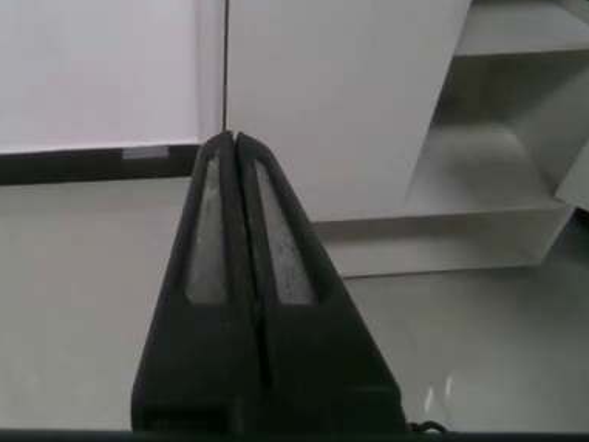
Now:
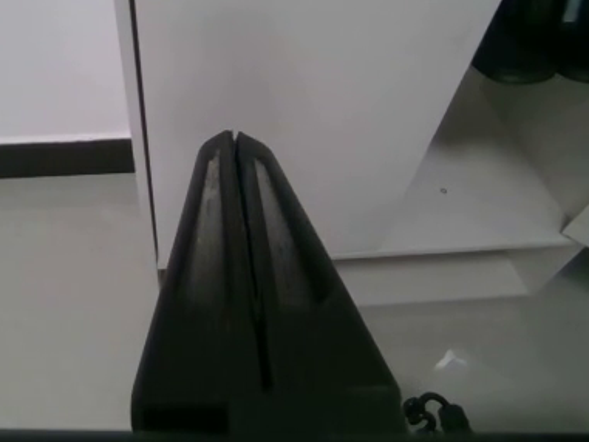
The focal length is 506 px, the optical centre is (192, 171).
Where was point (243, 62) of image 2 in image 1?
[300, 39]
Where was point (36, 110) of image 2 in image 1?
[108, 119]
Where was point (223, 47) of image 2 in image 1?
[287, 27]
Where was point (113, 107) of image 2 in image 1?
[172, 117]
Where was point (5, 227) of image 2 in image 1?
[78, 219]
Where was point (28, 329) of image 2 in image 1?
[105, 296]
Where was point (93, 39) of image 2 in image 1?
[161, 58]
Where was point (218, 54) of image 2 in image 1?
[284, 33]
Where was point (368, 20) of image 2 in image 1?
[384, 8]
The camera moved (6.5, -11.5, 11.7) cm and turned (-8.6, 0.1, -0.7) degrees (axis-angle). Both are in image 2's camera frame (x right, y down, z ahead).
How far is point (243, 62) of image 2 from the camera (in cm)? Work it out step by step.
In image 1: (300, 39)
Lens distortion: small
Without the rotation = (300, 39) rotated by (8.6, -0.1, 0.7) degrees = (307, -45)
Shift in y = -45 − 62 = -107 px
Pixels from centre = -45 − 171 = -216 px
Depth = (focal length × move down − pixels from centre × move ahead) ÷ shift = (506 × (-11.5) − (-216) × 11.7) ÷ (-107) = (-5819 − (-2527.2)) ÷ (-107) = -3291.8 ÷ (-107) = 30.8 cm
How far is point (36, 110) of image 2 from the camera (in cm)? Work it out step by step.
In image 1: (108, 119)
Lens distortion: small
Without the rotation = (108, 119) rotated by (8.6, -0.1, 0.7) degrees = (106, 39)
Shift in y = 39 − 110 = -71 px
Pixels from centre = 39 − 171 = -132 px
Depth = (focal length × move down − pixels from centre × move ahead) ÷ shift = (506 × (-11.5) − (-132) × 11.7) ÷ (-71) = (-5819 − (-1544.4)) ÷ (-71) = -4274.6 ÷ (-71) = 60.2 cm
